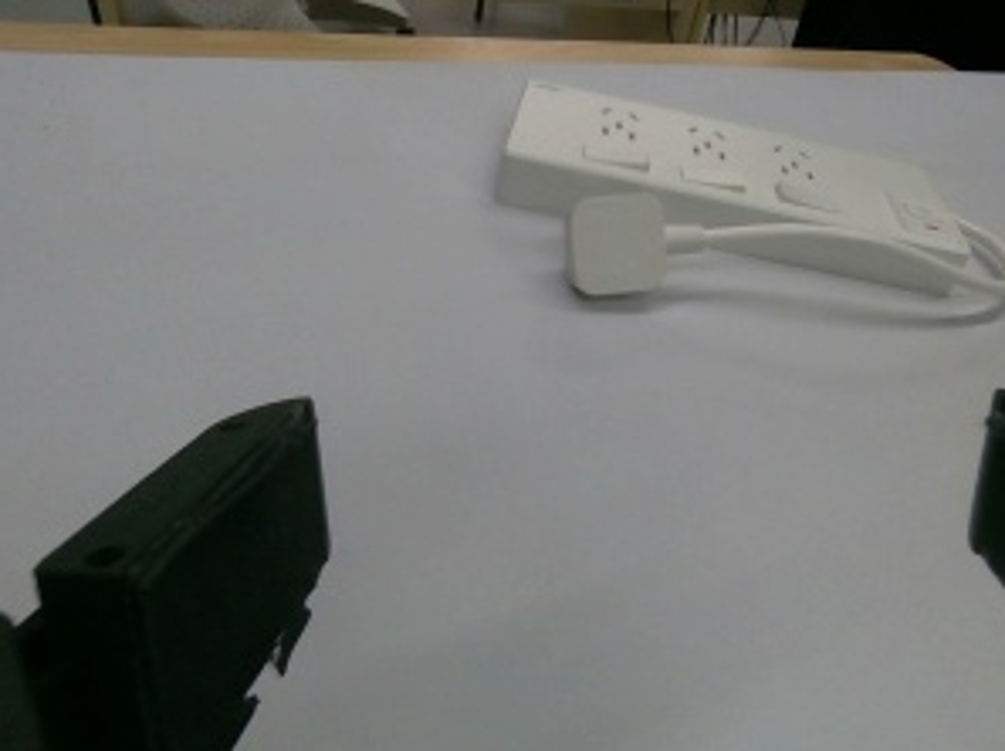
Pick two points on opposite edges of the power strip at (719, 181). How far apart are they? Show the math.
Physical span: about 21.0 cm
Edge pixels: (509, 139), (960, 229)
Apparent span = sqrt((960 - 509)^2 + (229 - 139)^2) = 460 px
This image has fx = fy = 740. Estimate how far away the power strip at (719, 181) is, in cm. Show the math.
Depth = focal length * physical span / apparent span = 740 * 21.0 / 460 = 33.8 cm
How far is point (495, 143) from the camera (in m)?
0.368
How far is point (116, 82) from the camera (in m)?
0.345
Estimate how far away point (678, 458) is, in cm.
23.3
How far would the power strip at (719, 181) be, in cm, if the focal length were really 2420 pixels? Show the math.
Depth = focal length * physical span / apparent span = 2420 * 21.0 / 460 = 110.5 cm
